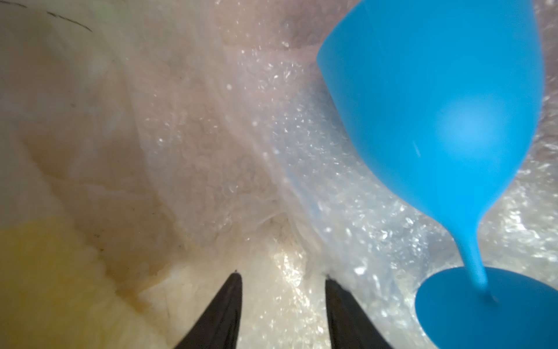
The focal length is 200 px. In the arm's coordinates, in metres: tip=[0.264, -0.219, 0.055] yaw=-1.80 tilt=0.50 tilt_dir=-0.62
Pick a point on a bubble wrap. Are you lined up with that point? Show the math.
Bubble wrap: at (272, 201)
Spot straight below the gripper: (270, 249)
Error right in the image ≈ 0.002 m
Error up in the image ≈ 0.031 m
Image right, in the arm's axes = (cos(yaw), sin(yaw)) = (cos(-1.80), sin(-1.80)) = (-0.227, -0.974)
Image up, in the arm's axes = (-sin(yaw), cos(yaw)) = (0.974, -0.227)
Move = error right × image right + error up × image up = 0.002 × (-0.227, -0.974) + 0.031 × (0.974, -0.227) = (0.030, -0.009) m
Goal = tip + move = (0.264, -0.219) + (0.030, -0.009) = (0.294, -0.228) m
Length of the move = √(0.030² + (-0.009)²) = 0.031 m
Lined up (within 0.02 m)? 0.031 ≥ 0.02, so no
